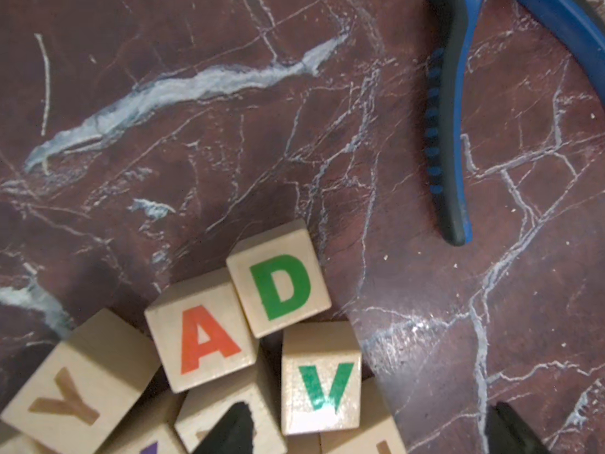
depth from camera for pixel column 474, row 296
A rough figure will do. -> 0.17 m
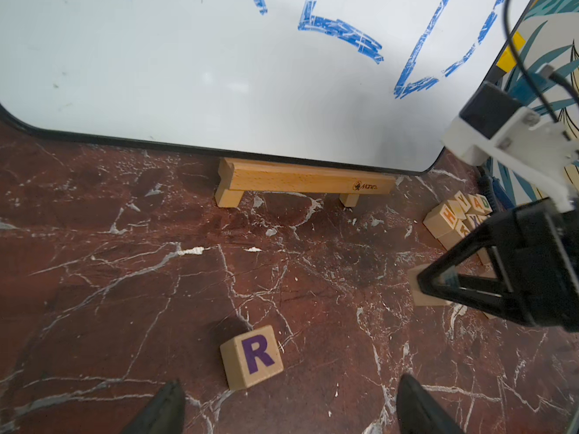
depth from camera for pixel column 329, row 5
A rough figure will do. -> 0.20 m
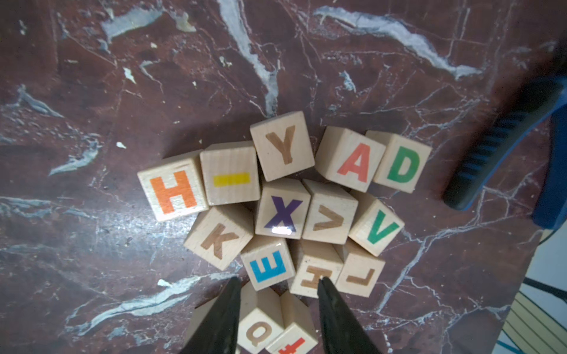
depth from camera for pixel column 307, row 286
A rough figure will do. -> 0.14 m
